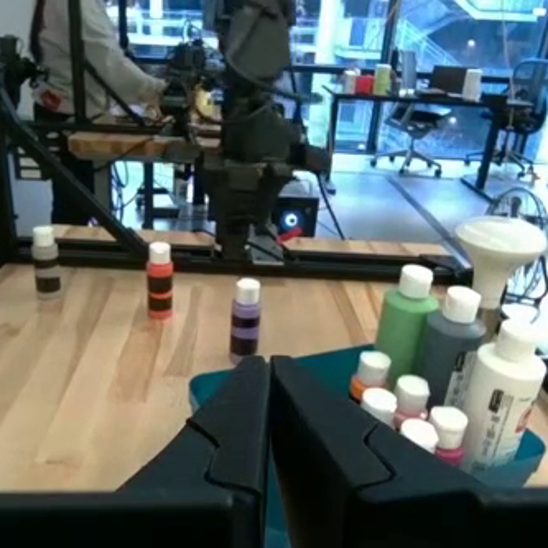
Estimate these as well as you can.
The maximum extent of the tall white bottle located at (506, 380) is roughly 11.4 cm.
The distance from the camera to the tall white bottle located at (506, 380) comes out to 39.1 cm.
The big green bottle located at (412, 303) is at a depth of 48.1 cm.
